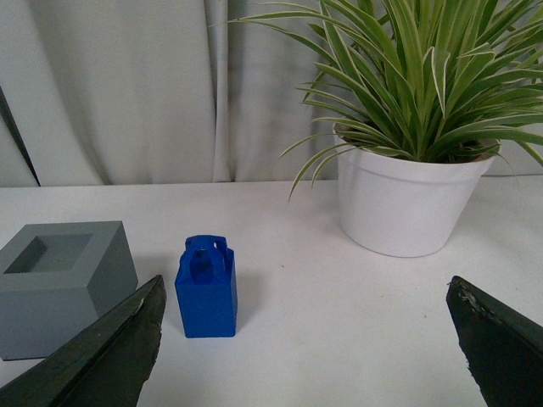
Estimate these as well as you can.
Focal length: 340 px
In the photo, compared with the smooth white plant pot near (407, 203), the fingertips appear lower.
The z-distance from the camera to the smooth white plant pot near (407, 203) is 14.3 inches.
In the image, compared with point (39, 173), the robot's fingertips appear lower.
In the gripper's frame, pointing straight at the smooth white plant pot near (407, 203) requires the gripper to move down.
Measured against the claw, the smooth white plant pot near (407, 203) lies right.
